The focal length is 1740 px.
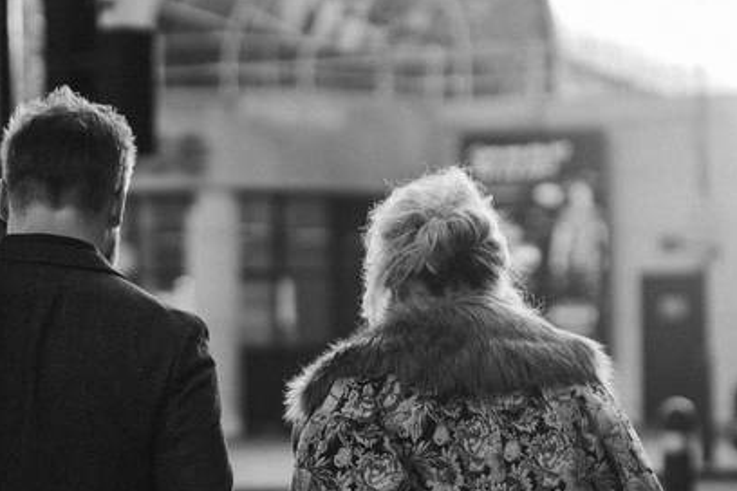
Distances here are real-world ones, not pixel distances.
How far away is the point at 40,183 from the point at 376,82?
27.1m

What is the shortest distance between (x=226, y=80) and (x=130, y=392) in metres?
26.8

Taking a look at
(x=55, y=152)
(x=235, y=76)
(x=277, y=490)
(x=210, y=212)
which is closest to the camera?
(x=55, y=152)

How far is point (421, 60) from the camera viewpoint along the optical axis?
2978 cm

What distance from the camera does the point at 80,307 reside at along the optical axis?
2.82 m

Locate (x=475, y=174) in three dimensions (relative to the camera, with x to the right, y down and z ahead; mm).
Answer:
(1434, -948, 23395)

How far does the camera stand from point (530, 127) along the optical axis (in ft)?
83.1

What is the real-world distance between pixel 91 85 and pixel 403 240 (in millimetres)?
5775

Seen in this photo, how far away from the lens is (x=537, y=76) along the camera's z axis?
2970cm

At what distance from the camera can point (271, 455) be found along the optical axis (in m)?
20.7

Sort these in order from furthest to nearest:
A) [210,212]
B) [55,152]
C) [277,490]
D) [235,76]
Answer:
1. [235,76]
2. [210,212]
3. [277,490]
4. [55,152]

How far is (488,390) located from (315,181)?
20993mm

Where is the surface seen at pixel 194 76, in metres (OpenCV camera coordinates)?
(-2.94, -2.84, 29.46)

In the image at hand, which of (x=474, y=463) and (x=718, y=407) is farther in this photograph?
(x=718, y=407)

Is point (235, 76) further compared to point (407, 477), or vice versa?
point (235, 76)

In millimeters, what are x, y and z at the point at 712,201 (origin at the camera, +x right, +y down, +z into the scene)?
(4860, -618, 24791)

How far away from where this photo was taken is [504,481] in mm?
2976

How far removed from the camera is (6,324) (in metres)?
2.81

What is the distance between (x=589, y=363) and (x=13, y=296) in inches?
41.3

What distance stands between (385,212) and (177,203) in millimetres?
20848

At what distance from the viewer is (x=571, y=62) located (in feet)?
145

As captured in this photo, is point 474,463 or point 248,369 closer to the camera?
point 474,463

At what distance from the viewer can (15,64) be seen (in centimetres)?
1039
